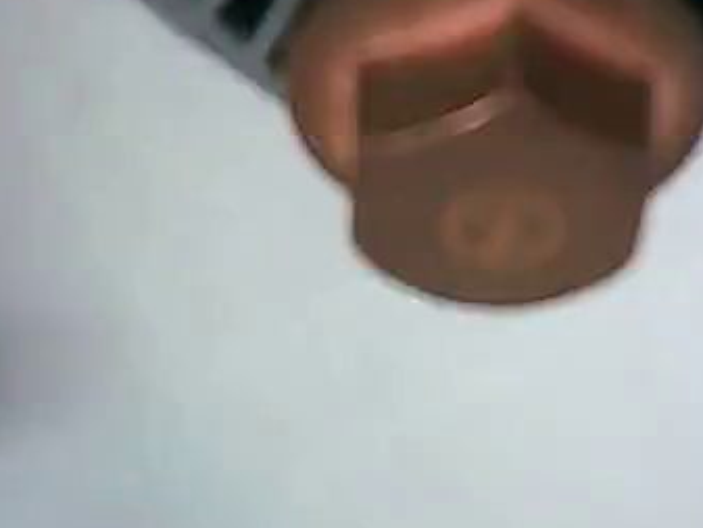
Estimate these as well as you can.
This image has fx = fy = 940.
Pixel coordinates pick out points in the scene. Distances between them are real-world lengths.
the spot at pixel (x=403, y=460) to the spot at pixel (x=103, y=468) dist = 94 millimetres
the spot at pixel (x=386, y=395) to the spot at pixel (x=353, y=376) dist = 12 millimetres
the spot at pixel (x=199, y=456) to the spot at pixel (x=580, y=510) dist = 118 millimetres
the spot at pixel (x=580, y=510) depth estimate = 292 millimetres
